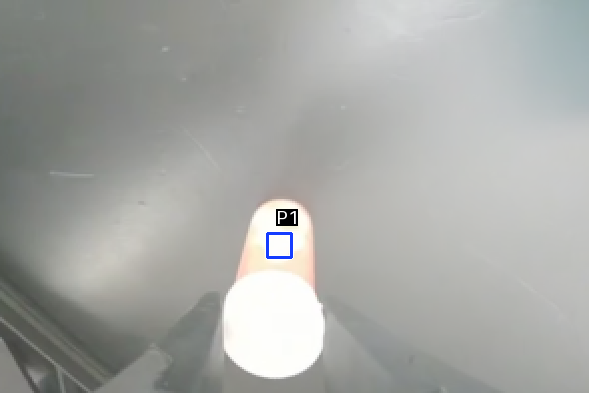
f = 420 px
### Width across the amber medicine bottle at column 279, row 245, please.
0.8 inches

